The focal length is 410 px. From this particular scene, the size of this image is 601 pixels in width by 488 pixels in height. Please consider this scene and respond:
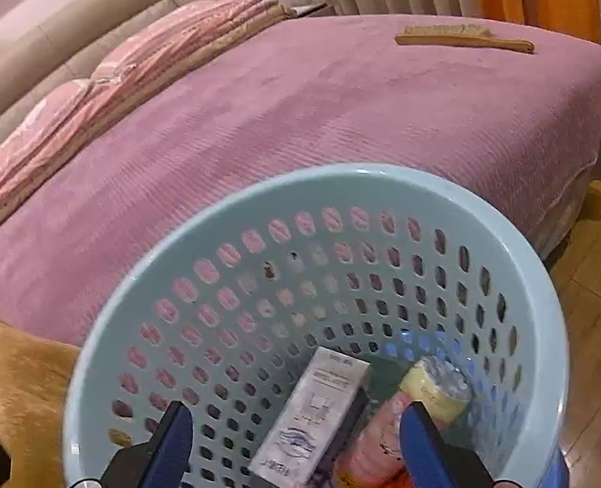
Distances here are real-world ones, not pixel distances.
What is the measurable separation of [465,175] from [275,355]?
1.183 feet

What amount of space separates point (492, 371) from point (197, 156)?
2.443ft

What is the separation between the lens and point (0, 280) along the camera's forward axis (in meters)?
0.91

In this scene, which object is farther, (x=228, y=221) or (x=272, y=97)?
(x=272, y=97)

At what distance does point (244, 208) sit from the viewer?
0.29 meters

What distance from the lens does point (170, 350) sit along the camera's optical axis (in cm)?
28.9

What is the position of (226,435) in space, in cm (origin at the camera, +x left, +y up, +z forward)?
(6.5, -16.4, 32.2)

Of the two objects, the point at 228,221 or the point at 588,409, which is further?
the point at 588,409

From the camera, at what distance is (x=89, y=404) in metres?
0.21

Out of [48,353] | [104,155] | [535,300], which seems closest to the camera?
[535,300]

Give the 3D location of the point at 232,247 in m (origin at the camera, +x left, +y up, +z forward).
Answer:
(0.051, -0.002, 0.306)

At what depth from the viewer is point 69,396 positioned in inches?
8.27

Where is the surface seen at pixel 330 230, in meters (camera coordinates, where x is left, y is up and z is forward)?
(-0.022, 0.010, 0.298)

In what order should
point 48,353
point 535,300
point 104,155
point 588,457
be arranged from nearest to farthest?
1. point 535,300
2. point 48,353
3. point 588,457
4. point 104,155

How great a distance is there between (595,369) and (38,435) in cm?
97.1

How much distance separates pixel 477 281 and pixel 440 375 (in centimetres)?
9.3

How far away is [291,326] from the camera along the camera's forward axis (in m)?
0.36

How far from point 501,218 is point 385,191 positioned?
0.08 metres

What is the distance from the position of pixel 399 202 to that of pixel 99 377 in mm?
222

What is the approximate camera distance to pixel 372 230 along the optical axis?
11.13 inches

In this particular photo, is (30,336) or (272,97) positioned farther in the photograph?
(272,97)

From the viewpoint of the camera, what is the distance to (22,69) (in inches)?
63.37

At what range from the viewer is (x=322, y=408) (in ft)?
1.07
